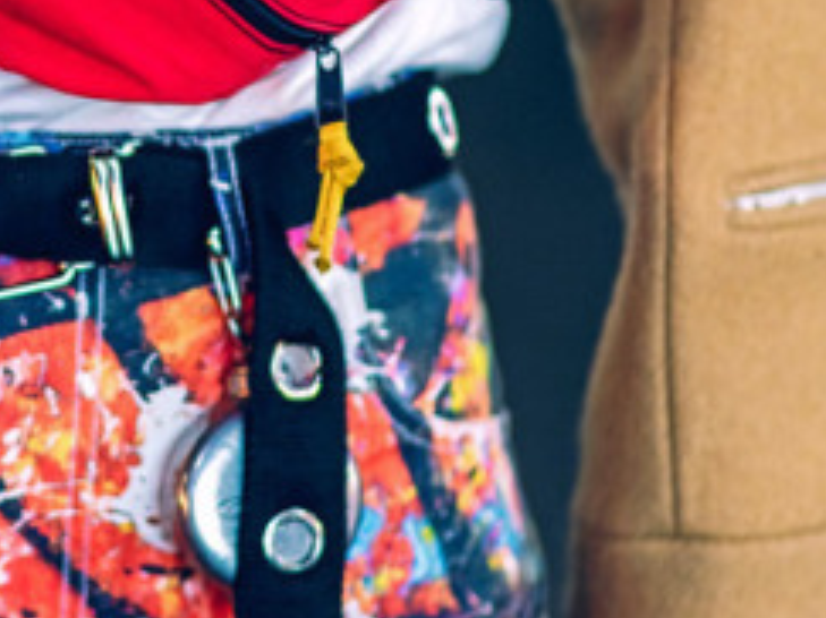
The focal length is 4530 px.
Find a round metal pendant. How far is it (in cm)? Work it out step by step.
Pixel: (215, 494)
Endpoints: (212, 575), (229, 409)
Size in the image = sqrt((229 - 212)^2 + (575 - 409)^2) = 167 px
Actual size: about 5.4 cm
Distance = focal length * actual size / size in the image = 4530 * 5.4 / 167 = 146.5 cm
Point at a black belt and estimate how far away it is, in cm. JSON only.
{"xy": [22, 174], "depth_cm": 148.3}
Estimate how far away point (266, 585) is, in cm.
147.0
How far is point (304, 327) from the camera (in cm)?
147.7
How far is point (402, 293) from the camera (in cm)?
152.5
